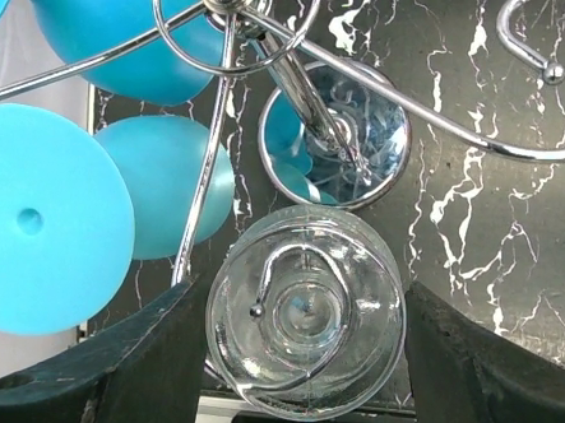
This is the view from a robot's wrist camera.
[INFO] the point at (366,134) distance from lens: 46.4cm
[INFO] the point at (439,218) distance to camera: 45.6cm
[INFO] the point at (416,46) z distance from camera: 46.2cm
